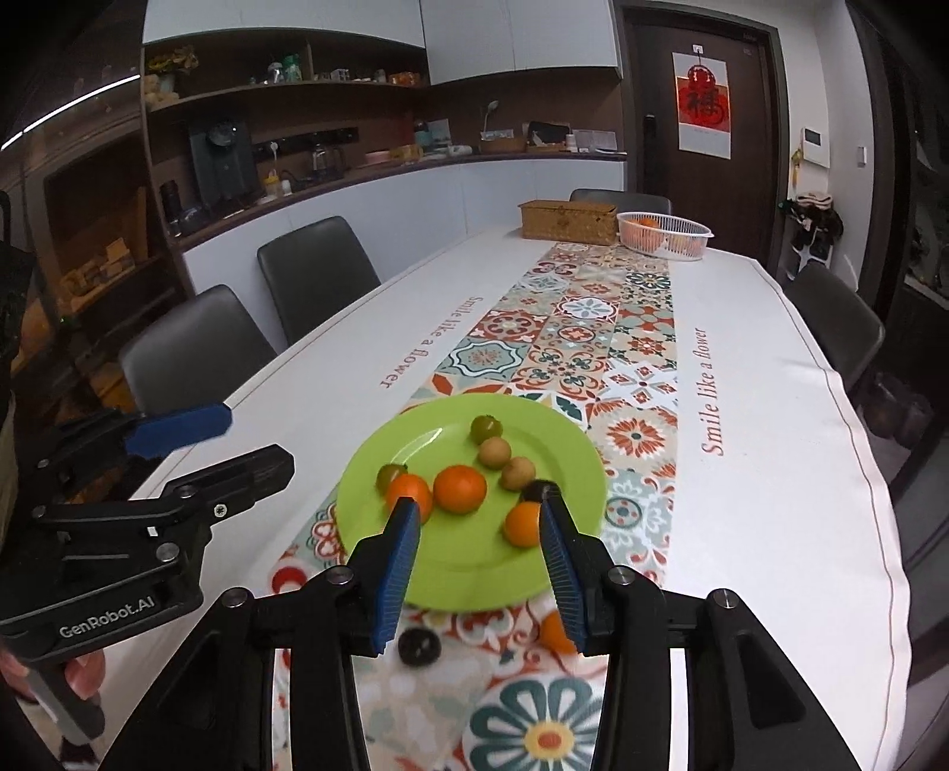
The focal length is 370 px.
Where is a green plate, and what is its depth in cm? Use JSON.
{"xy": [466, 566], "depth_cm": 24.4}
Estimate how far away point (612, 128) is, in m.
1.48
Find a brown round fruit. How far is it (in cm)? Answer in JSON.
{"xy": [496, 451], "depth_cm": 30.5}
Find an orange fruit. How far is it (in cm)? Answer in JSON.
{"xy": [459, 488], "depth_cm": 26.8}
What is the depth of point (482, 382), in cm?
42.8
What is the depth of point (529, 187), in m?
1.69
